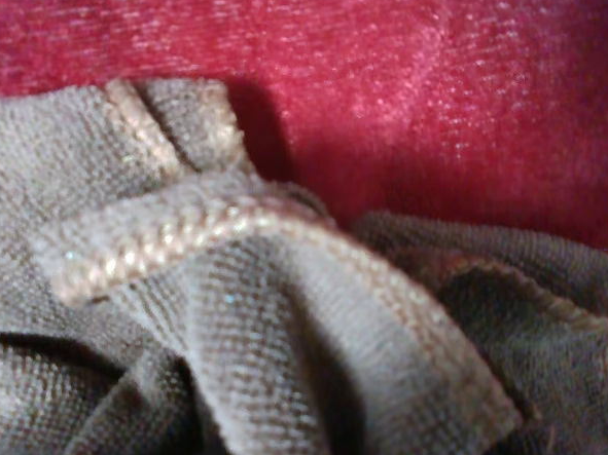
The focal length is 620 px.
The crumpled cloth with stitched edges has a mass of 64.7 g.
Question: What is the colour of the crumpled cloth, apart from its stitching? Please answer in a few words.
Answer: Greyish brown

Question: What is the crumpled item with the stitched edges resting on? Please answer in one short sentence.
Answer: The crumpled item is resting on a red surface.

Question: Determine the additional camera distance of the point at (505,346) over the cloth at (236,326). In millimeters, please. Tell me briefly.
Answer: 26 mm, approximately.

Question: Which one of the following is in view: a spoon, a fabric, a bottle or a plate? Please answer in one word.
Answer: Fabric

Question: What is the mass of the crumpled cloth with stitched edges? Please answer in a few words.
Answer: 64.7 g

Question: I'm wondering how far the cloth at (236,326) is from the point at (6,131). In millimeters, please. Answer in a sentence.
Answer: They're about 48 mm apart.

